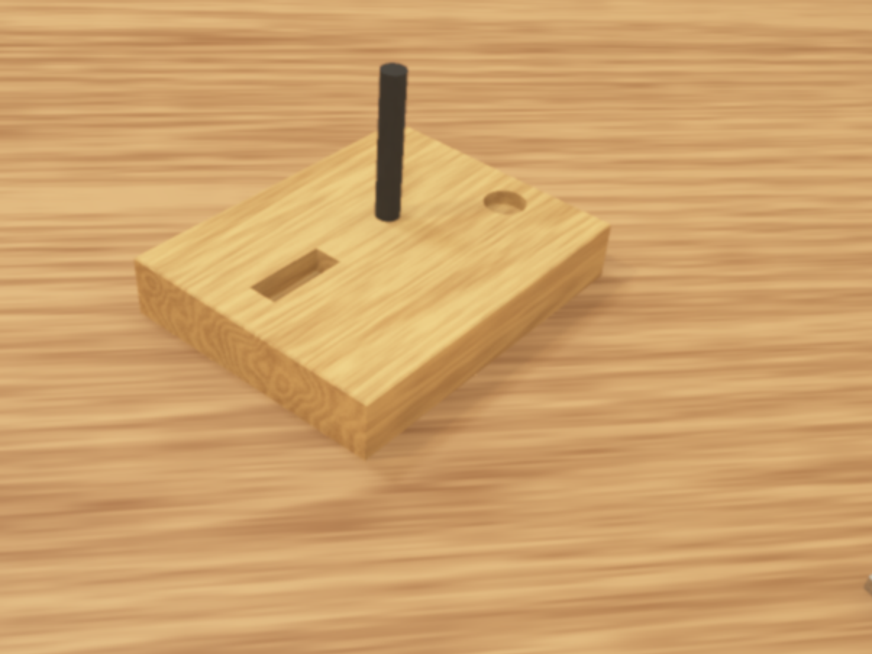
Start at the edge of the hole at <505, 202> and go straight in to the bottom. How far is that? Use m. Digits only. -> 0.004
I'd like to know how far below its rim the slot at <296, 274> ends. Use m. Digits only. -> 0.007
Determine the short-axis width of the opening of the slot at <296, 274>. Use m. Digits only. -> 0.008
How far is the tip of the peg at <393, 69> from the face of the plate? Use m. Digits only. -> 0.041
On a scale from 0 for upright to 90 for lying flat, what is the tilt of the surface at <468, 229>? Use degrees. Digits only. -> 90
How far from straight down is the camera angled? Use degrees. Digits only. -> 51
